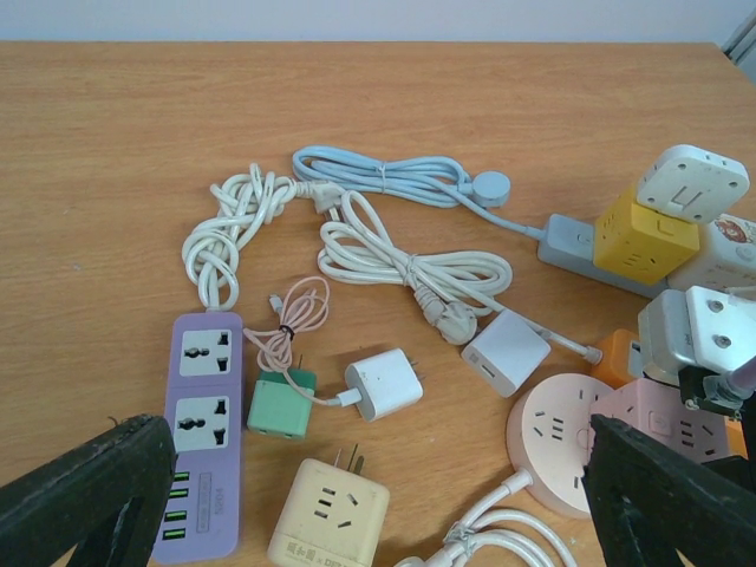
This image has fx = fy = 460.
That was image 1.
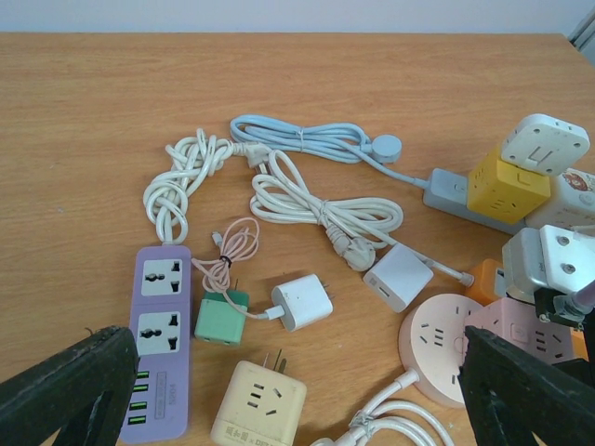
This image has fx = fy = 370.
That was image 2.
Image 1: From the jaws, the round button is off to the right as seen in the photo.
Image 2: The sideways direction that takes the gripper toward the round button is right.
